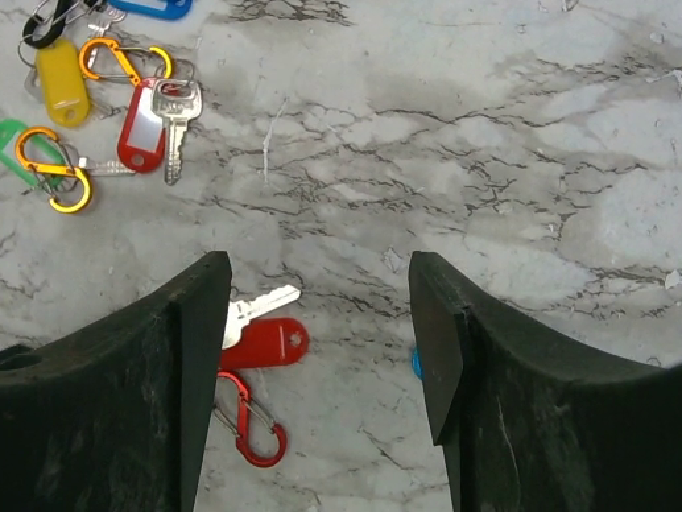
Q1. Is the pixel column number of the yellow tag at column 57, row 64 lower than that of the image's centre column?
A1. Yes.

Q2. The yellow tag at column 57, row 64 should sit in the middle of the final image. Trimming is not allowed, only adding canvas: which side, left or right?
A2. Left.

